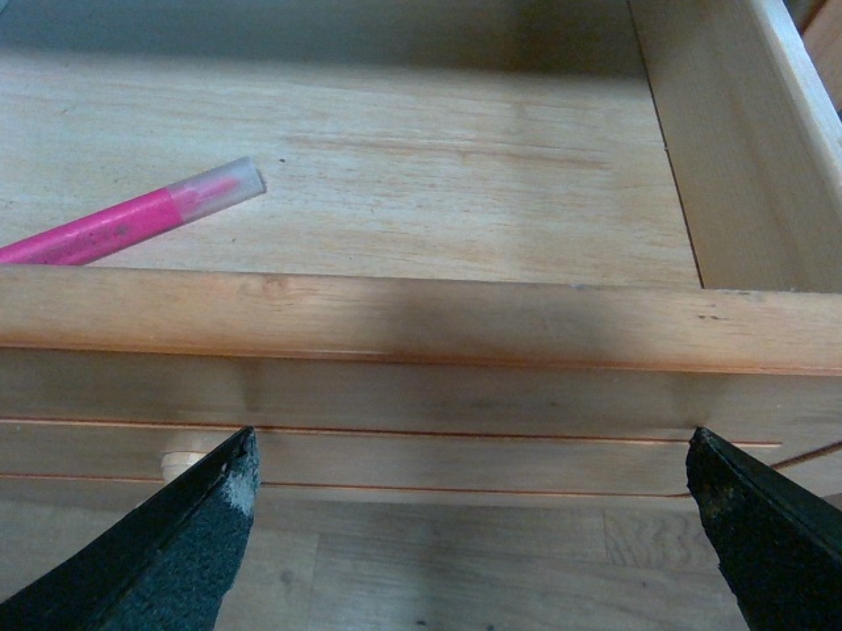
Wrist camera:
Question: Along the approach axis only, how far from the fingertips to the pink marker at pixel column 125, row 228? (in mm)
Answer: approx. 118 mm

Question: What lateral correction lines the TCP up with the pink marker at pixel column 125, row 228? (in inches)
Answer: 4.9 in to the left

